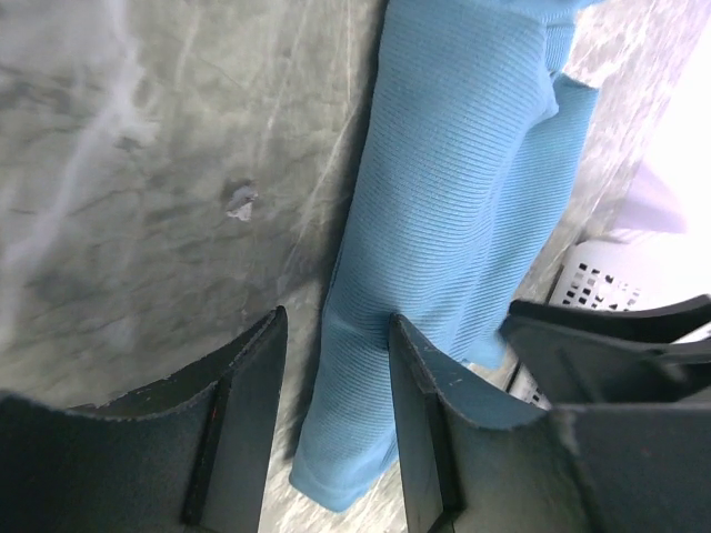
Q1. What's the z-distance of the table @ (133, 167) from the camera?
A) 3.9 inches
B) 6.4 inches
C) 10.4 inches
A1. A

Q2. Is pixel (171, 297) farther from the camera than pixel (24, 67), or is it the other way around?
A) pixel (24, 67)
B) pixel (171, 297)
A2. B

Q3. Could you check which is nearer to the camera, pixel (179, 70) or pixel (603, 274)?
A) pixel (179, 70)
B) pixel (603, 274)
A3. A

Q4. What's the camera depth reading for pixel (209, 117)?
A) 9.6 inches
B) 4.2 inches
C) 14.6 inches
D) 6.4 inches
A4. B

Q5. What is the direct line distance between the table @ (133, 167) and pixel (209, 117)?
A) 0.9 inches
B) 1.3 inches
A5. A

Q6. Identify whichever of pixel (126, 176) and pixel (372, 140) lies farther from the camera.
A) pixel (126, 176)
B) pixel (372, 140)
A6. B

